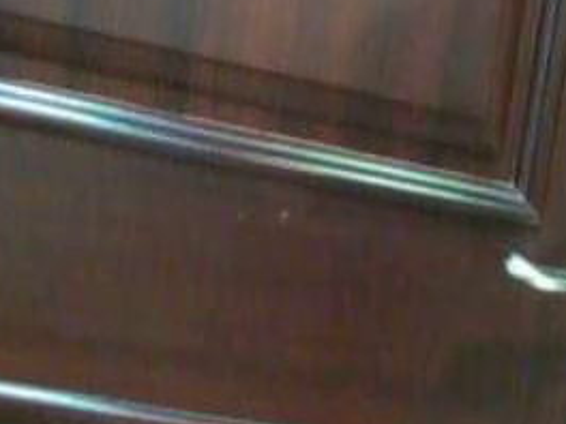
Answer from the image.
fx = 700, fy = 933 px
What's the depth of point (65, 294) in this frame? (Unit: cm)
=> Roughly 46.8 cm.
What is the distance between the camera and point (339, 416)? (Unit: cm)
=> Roughly 48.1 cm.
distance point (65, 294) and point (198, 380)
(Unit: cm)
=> Roughly 9.6 cm.
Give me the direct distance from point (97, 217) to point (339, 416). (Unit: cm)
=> Roughly 18.9 cm.
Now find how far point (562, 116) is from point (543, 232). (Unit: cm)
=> Roughly 6.0 cm.
